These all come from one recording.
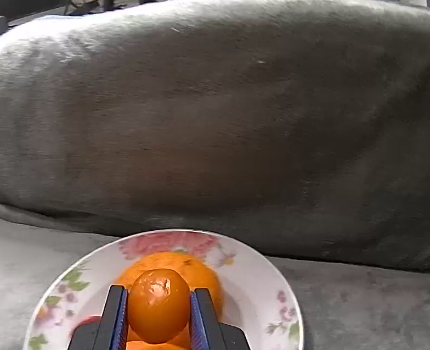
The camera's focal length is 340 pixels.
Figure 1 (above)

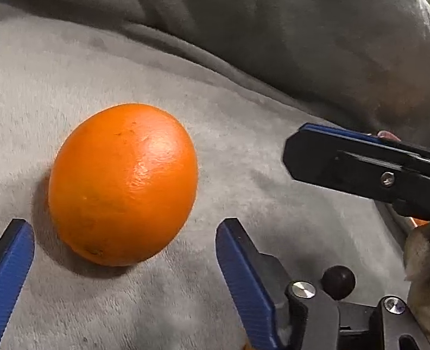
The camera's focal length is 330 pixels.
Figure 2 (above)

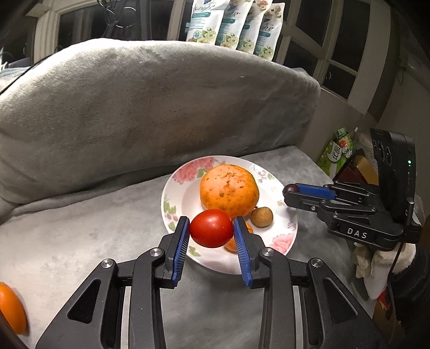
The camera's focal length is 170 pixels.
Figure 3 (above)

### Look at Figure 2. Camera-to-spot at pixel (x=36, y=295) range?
Roughly 11.8 centimeters.

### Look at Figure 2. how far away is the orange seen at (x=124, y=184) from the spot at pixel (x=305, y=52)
Roughly 25.4 centimeters.

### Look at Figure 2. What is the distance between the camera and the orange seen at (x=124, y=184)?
Roughly 11.5 centimeters.

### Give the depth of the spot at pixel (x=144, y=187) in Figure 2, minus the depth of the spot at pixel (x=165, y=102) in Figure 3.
-5.1 centimeters.

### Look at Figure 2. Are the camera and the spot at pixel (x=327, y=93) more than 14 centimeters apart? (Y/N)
Y.

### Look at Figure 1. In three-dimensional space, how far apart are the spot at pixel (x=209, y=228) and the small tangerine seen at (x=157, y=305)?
Roughly 17.2 centimeters.

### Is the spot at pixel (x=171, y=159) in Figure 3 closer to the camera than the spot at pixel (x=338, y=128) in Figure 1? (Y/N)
N.

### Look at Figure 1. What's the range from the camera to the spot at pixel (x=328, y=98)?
Roughly 19.7 centimeters.

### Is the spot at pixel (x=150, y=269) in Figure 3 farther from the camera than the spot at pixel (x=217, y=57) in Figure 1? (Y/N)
N.

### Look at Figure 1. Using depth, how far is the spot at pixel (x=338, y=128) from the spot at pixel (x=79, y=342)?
Roughly 18.7 centimeters.

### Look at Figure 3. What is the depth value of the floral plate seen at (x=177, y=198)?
Roughly 20.3 centimeters.

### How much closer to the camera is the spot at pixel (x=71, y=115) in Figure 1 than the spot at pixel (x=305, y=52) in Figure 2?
6.8 centimeters.

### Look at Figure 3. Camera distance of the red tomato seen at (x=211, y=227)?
Roughly 10.9 centimeters.

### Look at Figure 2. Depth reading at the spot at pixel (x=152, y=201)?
Roughly 12.1 centimeters.

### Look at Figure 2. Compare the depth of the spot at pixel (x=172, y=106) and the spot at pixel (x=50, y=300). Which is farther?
The spot at pixel (x=172, y=106).

